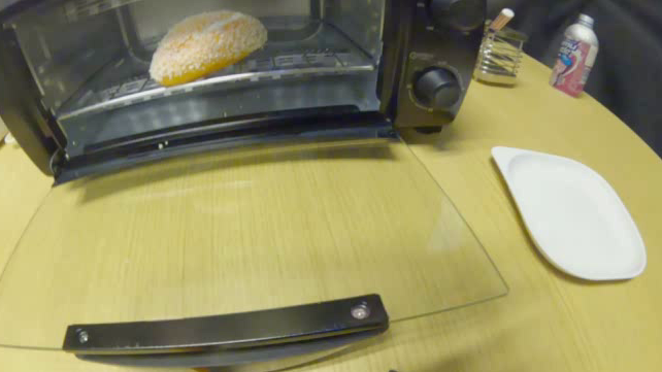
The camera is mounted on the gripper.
straight-line distance the surface at (156, 282) to the surface at (257, 208) = 9 cm.
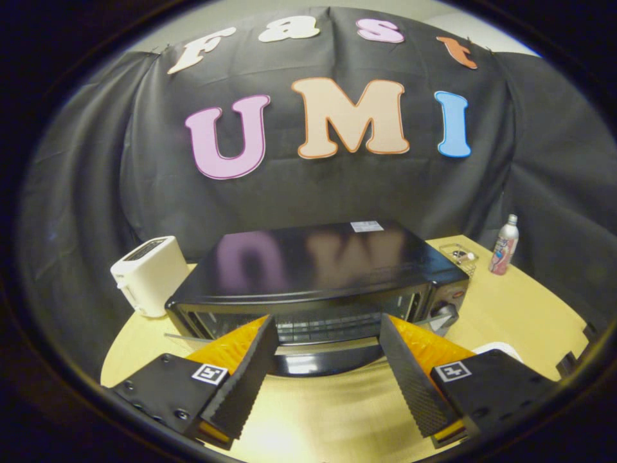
straight-line distance the surface at (204, 125) to the surface at (261, 215) = 41 cm.
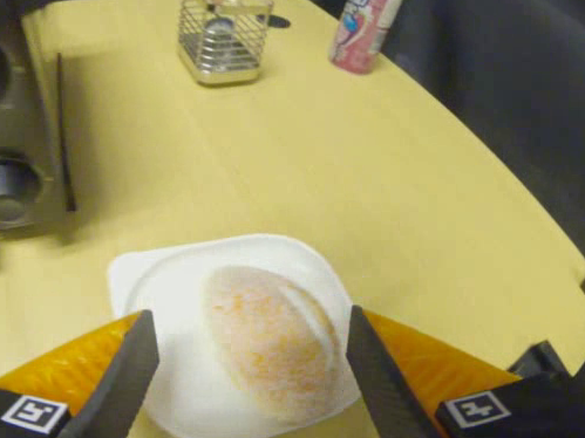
straight-line distance the surface at (487, 337) to the surface at (161, 98) = 38 cm.
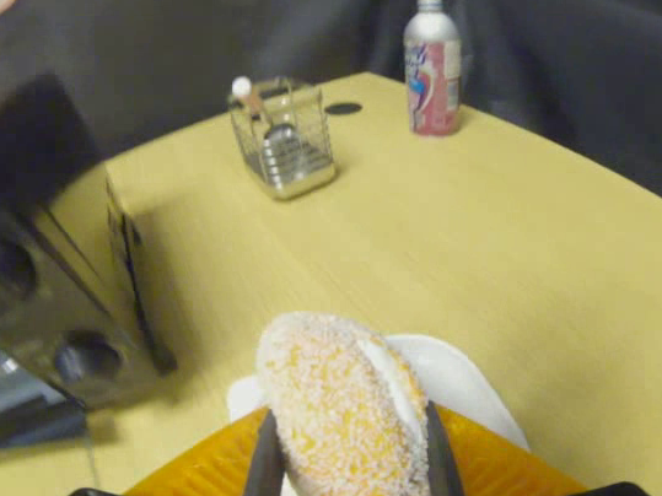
straight-line distance the surface at (566, 216) to the surface at (222, 312) = 30 cm.
